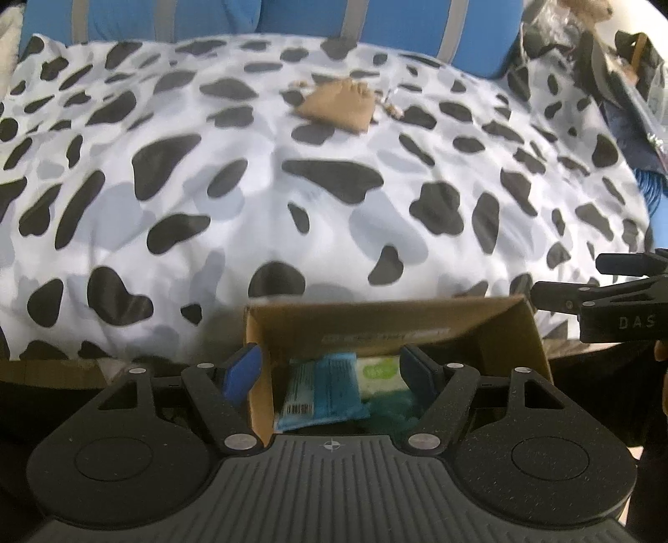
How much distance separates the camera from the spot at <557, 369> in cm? ~35.8 centimeters.
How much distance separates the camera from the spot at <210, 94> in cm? ~35.2 centimeters.
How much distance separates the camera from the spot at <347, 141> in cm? ~34.8 centimeters.
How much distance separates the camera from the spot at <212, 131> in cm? ~30.4 centimeters.
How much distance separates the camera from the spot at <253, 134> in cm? ~31.6 centimeters.
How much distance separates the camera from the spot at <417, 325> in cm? ~26.8 centimeters.
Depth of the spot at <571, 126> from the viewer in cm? ~45.1 centimeters.
